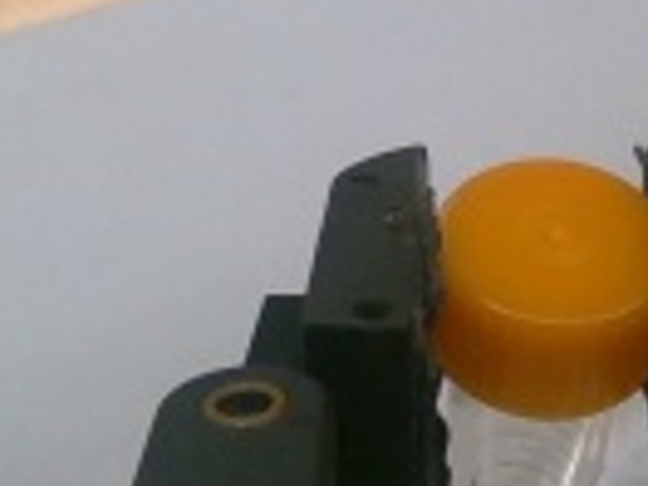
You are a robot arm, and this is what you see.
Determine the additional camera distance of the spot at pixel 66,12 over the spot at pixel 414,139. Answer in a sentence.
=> Measured from the camera, the spot at pixel 66,12 sits behind the spot at pixel 414,139 by 7.9 centimeters.
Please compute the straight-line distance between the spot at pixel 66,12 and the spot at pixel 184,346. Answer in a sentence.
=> Going straight from the spot at pixel 66,12 to the spot at pixel 184,346 covers 17.8 centimeters.
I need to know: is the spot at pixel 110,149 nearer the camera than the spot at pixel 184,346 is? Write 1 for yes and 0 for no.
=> 0
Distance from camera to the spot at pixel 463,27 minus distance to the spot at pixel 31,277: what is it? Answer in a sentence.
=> The distance from the camera to the spot at pixel 463,27 exceeds that to the spot at pixel 31,277 by 7.6 centimeters.
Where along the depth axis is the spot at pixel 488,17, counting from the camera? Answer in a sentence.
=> The camera sees the spot at pixel 488,17 at a depth of 35.3 centimeters.
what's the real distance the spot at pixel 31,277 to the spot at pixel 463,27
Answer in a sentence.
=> The real-world distance between the spot at pixel 31,277 and the spot at pixel 463,27 is approximately 16.2 centimeters.
